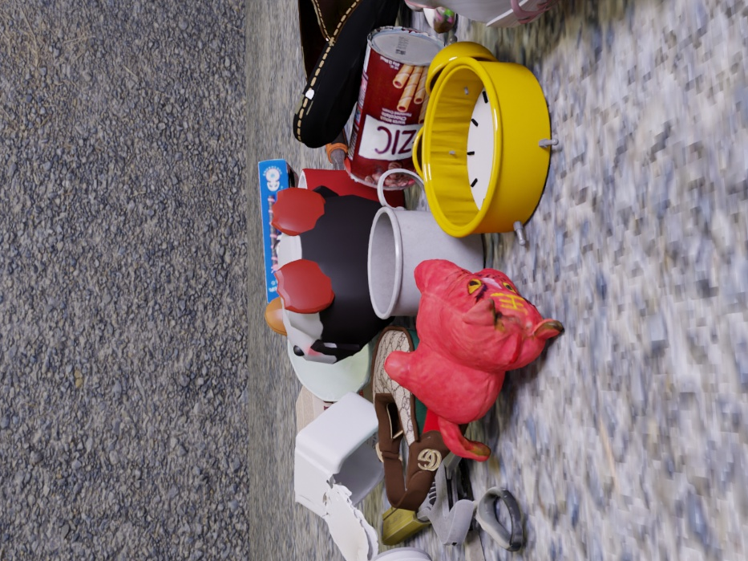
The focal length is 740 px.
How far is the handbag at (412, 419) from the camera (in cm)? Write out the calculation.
Opposite edges: (383, 329), (418, 509)
Physical size ≈ 14.5 cm
Size in the image = √((418 − 383)² + (509 − 329)²) = 183 px
Depth = focal length × physical size / size in the image = 740 × 14.5 / 183 = 58.6 cm
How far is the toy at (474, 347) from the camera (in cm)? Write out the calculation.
Opposite edges: (532, 303), (447, 448)
Physical size ≈ 10.4 cm
Size in the image = √((532 − 447)² + (448 − 303)²) = 168 px
Depth = focal length × physical size / size in the image = 740 × 10.4 / 168 = 45.8 cm
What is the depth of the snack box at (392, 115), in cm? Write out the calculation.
Opposite edges: (407, 27), (369, 184)
Physical size ≈ 14.0 cm
Size in the image = √((407 − 369)² + (184 − 27)²) = 162 px
Depth = focal length × physical size / size in the image = 740 × 14.0 / 162 = 64.0 cm
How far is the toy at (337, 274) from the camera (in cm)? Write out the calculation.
Opposite edges: (323, 186), (336, 361)
Physical size ≈ 16.5 cm
Size in the image = √((336 − 323)² + (361 − 186)²) = 175 px
Depth = focal length × physical size / size in the image = 740 × 16.5 / 175 = 69.8 cm
